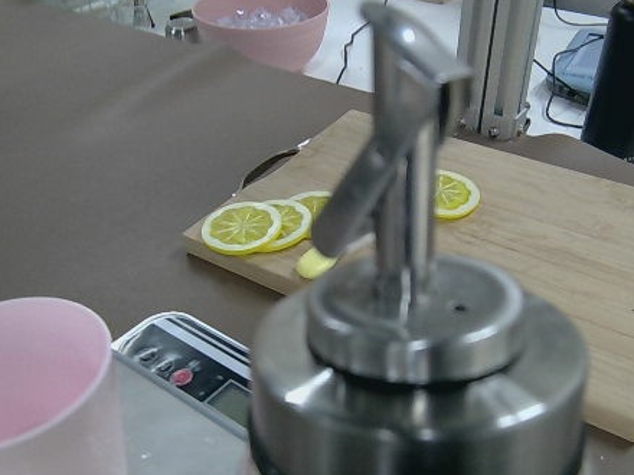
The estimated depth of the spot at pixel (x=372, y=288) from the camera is 19 cm.
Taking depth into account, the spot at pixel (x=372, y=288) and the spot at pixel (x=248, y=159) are 43 cm apart.
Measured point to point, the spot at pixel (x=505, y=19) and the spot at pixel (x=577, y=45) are 50 cm apart.
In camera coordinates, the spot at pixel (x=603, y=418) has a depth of 35 cm.
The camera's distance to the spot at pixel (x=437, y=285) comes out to 19 cm.
